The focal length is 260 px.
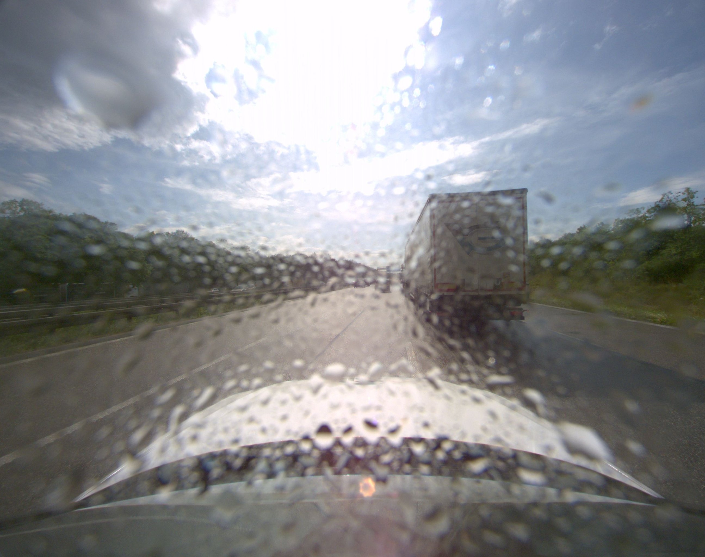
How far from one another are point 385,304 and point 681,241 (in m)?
17.6

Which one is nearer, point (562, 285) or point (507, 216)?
point (507, 216)

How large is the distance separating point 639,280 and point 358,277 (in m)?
34.9

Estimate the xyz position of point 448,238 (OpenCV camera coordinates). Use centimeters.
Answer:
(248, -102, 714)

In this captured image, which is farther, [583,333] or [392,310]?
[392,310]

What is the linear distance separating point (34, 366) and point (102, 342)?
1920 millimetres

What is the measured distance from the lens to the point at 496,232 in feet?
22.9

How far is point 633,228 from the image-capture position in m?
18.0

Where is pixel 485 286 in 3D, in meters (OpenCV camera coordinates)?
(3.51, 0.26, 7.26)

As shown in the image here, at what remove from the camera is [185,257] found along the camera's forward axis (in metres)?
52.8

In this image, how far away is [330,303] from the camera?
16.1 metres

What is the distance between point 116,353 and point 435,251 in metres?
7.76

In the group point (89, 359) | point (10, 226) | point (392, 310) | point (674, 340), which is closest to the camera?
point (89, 359)

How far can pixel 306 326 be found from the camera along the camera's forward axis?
28.4 ft

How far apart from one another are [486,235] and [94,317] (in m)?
11.4

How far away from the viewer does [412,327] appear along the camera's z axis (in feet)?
26.3

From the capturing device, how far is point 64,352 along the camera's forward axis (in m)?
5.89

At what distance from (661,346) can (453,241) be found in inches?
186

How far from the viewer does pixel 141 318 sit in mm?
9980

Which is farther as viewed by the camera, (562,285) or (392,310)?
(562,285)

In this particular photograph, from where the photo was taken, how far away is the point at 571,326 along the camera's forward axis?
25.2ft

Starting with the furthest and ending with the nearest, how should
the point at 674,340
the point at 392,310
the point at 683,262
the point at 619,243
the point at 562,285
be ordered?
1. the point at 562,285
2. the point at 619,243
3. the point at 683,262
4. the point at 392,310
5. the point at 674,340

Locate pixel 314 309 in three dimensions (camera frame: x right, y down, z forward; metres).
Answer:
(-2.15, 1.63, 13.27)
